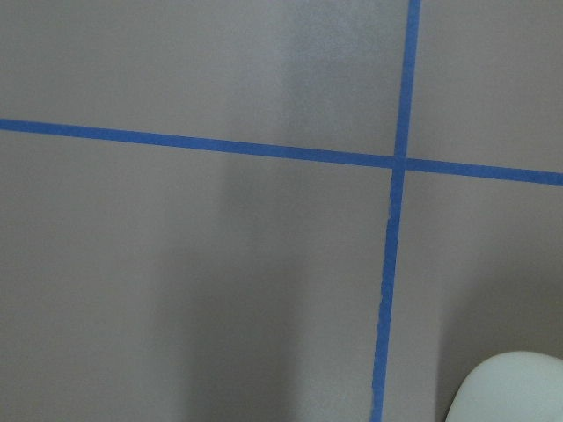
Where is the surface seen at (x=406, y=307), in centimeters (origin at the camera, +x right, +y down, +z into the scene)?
(9.9, 7.8, 32.6)

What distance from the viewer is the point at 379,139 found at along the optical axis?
0.34 m

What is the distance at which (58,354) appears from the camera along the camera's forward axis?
1.114 ft

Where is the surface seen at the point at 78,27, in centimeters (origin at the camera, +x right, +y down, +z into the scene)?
(-18.3, -16.4, 36.4)

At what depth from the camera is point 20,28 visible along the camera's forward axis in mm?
367

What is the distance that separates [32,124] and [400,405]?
390 millimetres

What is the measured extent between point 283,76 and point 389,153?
0.11 meters

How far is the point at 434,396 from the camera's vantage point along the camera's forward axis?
318 mm

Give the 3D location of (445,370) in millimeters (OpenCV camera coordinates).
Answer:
(128, 127, 319)

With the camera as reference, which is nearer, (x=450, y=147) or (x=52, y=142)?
(x=450, y=147)

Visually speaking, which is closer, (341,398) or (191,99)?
(341,398)

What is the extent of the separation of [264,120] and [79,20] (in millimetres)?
192

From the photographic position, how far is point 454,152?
33.4 centimetres

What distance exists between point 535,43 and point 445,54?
7.4 centimetres

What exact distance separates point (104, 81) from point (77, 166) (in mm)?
79

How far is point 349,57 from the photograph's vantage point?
0.35 metres

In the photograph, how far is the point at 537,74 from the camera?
0.34 meters

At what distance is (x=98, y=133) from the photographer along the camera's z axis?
13.91 inches

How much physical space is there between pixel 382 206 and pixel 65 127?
0.922ft

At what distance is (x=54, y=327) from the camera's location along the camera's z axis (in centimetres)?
34.2
